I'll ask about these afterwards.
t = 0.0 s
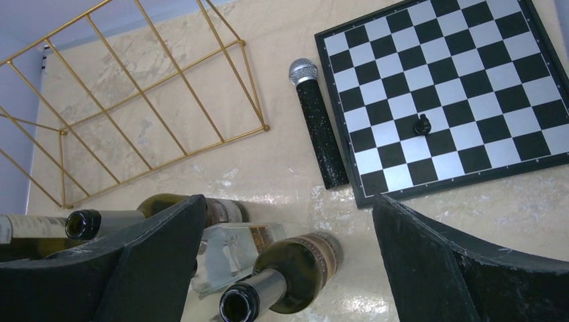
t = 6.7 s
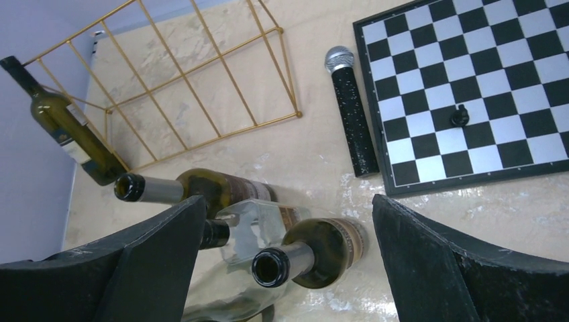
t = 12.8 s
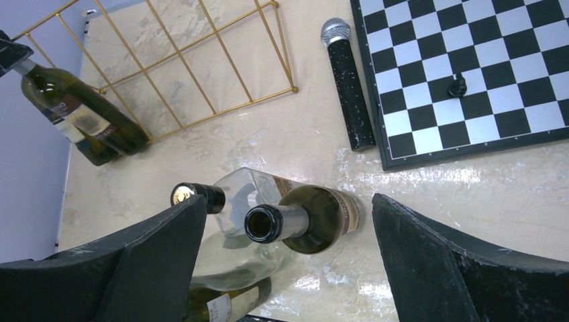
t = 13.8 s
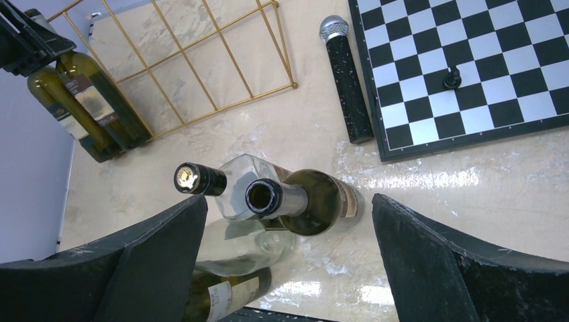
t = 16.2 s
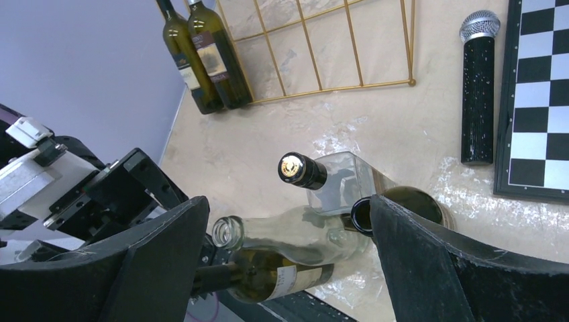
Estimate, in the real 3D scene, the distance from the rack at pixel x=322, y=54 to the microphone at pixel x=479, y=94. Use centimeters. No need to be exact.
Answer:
I get 32 cm.
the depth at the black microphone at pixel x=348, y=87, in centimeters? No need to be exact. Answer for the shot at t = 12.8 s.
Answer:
Roughly 47 cm.
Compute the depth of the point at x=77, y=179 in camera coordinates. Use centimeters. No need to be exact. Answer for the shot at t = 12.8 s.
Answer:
Around 74 cm.
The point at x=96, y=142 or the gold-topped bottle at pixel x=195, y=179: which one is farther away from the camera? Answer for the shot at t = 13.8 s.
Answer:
The more distant is the point at x=96, y=142.
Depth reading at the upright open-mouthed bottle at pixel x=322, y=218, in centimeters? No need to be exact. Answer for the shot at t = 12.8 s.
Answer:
Its depth is about 29 cm.
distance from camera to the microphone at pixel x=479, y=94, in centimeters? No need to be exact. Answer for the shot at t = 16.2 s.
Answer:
Close to 41 cm.
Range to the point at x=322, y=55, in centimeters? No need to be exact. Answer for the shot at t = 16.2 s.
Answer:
About 62 cm.
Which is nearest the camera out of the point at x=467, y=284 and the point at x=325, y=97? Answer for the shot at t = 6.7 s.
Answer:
Pretty sure it's the point at x=467, y=284.
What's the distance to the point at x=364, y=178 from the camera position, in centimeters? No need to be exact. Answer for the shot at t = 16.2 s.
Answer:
33 cm, roughly.
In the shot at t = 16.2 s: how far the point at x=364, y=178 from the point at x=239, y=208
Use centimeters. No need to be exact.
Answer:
About 39 cm.
